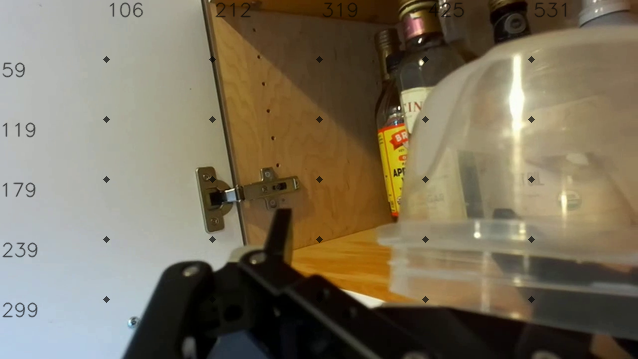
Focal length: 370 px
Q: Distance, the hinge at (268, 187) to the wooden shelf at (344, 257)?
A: 0.117 meters
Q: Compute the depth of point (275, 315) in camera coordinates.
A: 0.098 meters
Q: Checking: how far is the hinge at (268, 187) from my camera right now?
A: 0.401 meters
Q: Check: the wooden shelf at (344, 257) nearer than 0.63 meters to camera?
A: Yes
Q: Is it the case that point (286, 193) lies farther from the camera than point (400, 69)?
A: Yes
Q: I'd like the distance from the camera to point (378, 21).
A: 0.514 meters
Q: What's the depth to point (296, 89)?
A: 0.446 meters
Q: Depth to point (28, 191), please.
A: 0.270 meters
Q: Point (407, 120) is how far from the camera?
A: 0.286 meters
